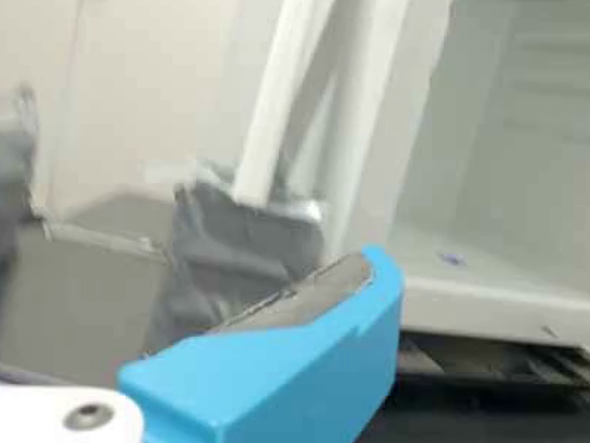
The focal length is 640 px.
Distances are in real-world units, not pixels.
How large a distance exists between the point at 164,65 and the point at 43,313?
2.624 feet

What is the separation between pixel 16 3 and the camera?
45.88 inches

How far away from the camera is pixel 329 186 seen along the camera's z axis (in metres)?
0.439

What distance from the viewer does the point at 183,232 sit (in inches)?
15.23

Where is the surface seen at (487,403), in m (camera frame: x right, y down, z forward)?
(0.135, 0.127, 0.463)

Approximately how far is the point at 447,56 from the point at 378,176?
1.193 feet

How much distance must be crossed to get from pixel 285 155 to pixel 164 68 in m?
0.785

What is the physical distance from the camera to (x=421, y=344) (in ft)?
1.568

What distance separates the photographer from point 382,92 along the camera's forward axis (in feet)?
1.305

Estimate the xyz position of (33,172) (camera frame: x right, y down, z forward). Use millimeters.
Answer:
(-211, -40, 521)

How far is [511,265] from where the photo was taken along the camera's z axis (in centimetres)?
60.2

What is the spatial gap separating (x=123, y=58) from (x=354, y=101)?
33.77 inches

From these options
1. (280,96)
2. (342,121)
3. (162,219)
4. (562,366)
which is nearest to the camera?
(280,96)

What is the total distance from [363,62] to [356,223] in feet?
0.351

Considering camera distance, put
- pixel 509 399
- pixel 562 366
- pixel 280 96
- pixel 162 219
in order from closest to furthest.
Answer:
pixel 280 96
pixel 509 399
pixel 562 366
pixel 162 219

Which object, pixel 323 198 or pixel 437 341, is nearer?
pixel 323 198

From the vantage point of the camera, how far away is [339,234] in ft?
1.374

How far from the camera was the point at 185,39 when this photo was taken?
3.778 ft

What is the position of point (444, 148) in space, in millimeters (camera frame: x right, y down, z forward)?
(174, -85, 744)

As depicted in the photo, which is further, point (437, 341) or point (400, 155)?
point (437, 341)

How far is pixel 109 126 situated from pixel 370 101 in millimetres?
892

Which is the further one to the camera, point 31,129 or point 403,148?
point 31,129

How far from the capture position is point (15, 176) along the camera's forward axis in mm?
492
